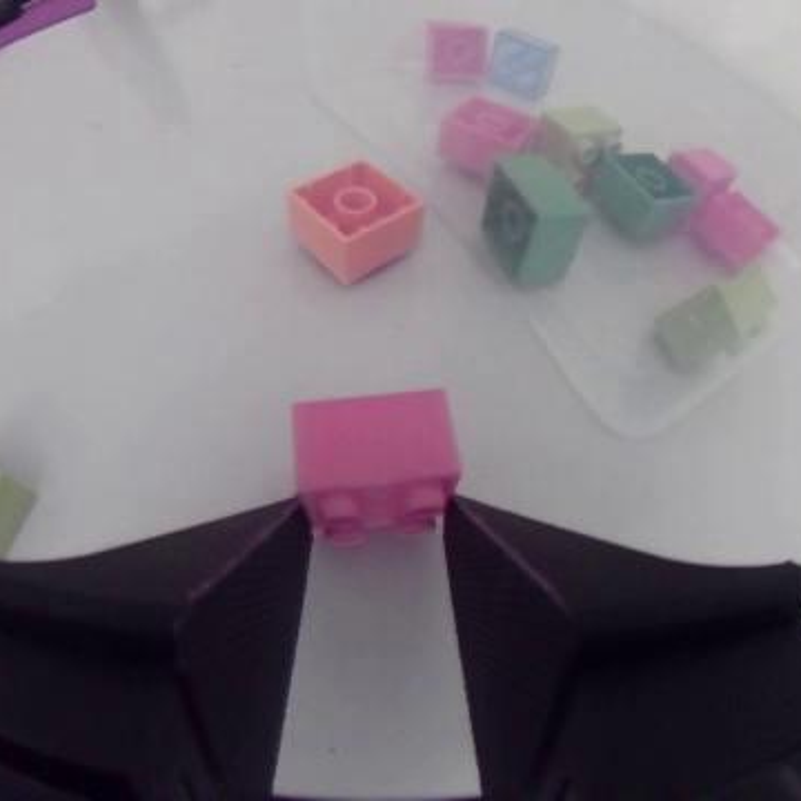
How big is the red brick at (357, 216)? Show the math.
Physical size ≈ 3.7 cm
Edge pixels: (306, 246), (406, 189)
Size in the image = √((406 - 306)² + (246 - 189)²) = 115 px
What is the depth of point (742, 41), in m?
0.334
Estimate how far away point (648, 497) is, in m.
0.128
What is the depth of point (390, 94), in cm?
23.5
